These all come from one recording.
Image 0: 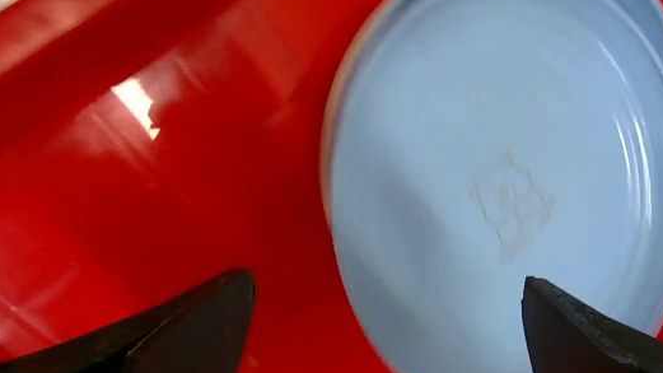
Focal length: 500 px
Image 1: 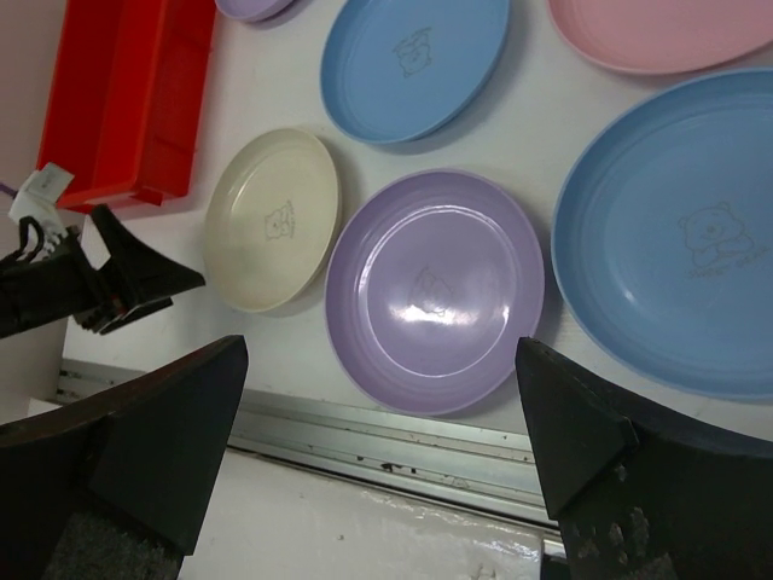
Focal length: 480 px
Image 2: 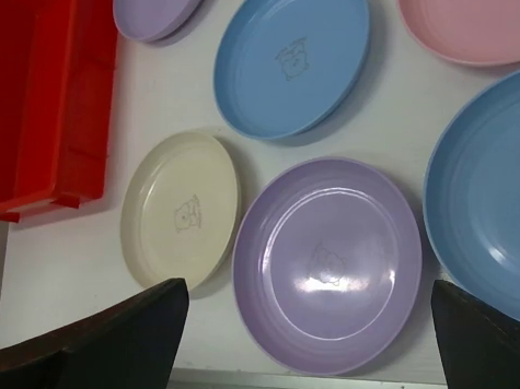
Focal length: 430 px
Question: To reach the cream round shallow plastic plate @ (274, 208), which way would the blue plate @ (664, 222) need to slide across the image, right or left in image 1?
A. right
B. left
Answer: B. left

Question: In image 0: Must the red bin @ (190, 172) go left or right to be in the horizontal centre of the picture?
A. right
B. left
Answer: A. right

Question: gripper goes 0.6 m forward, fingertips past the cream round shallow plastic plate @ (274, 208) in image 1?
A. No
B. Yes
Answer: B. Yes

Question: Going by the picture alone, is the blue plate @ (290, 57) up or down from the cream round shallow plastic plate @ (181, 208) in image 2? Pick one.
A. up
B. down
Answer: A. up

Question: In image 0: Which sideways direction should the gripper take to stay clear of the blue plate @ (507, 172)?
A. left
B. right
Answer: A. left

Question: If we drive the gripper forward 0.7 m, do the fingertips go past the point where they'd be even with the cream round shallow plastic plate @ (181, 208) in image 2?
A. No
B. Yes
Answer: B. Yes

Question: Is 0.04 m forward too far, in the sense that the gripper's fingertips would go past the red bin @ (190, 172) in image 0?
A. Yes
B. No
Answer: B. No

